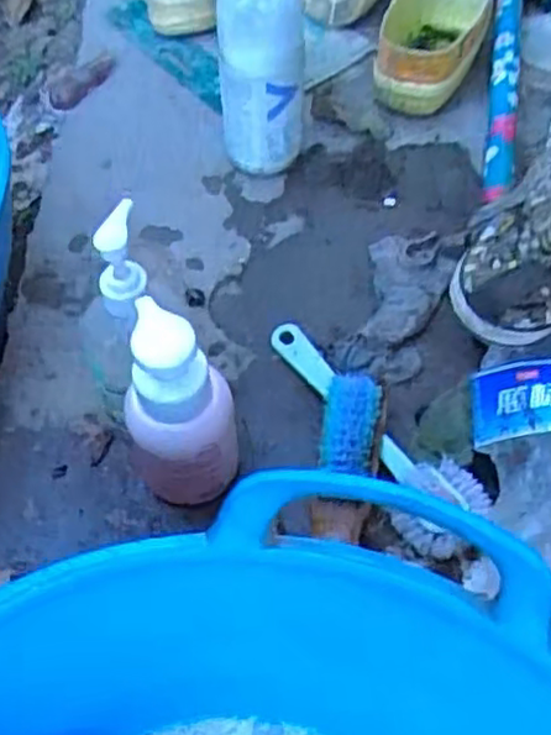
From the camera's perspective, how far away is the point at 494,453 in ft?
1.811

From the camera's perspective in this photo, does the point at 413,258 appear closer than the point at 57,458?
No

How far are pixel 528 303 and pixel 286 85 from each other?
0.917 feet

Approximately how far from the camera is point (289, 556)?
0.350 meters

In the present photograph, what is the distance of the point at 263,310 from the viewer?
0.652 metres

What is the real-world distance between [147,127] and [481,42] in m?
0.298

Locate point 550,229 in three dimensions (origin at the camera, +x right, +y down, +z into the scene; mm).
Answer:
(158, -78, 514)

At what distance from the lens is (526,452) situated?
20.27 inches

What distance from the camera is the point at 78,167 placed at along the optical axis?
2.599 ft

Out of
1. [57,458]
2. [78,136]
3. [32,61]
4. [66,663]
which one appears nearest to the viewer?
[66,663]

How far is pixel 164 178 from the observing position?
2.458 feet

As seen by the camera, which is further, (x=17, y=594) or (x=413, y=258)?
(x=413, y=258)

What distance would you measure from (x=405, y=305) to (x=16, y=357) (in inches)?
11.94

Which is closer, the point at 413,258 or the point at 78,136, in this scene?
the point at 413,258

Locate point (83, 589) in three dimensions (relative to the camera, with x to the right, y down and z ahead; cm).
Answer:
(-8.7, 10.1, 35.3)

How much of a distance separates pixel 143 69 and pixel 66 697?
0.635m

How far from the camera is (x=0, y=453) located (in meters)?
0.588

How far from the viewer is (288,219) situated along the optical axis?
0.718 meters

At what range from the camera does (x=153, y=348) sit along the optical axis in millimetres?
447

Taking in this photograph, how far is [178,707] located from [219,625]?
70mm

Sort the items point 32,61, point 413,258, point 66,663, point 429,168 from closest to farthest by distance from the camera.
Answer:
point 66,663 → point 413,258 → point 429,168 → point 32,61

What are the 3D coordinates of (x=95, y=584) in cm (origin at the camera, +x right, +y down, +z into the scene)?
(-8.1, 9.8, 35.3)

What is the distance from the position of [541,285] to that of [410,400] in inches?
5.68
